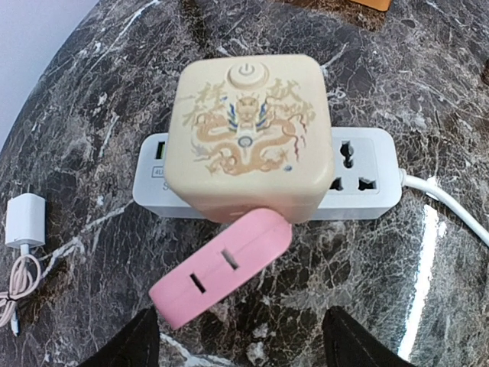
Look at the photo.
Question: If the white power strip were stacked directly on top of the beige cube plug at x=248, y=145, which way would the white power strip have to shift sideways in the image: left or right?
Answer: Left.

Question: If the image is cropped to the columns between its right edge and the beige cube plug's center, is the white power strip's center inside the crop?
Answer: Yes.

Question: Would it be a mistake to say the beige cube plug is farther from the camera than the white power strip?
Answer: Yes.

